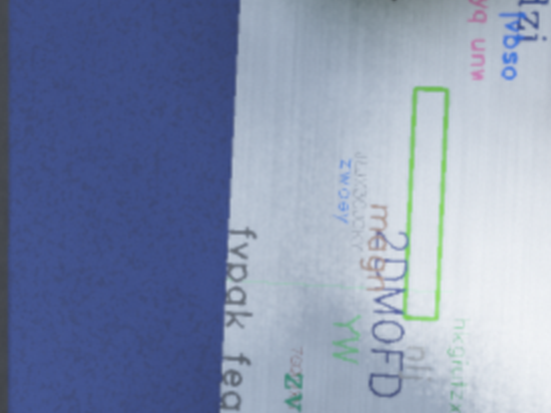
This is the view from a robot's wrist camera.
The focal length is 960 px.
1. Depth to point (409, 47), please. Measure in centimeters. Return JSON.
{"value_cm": 31.7}
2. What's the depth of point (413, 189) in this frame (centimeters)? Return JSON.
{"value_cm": 31.5}
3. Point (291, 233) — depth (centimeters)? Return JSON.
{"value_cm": 32.1}
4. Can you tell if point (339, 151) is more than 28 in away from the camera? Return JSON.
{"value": false}
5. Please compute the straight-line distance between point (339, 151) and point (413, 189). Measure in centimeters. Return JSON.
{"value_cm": 2.7}
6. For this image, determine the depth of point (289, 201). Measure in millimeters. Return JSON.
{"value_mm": 321}
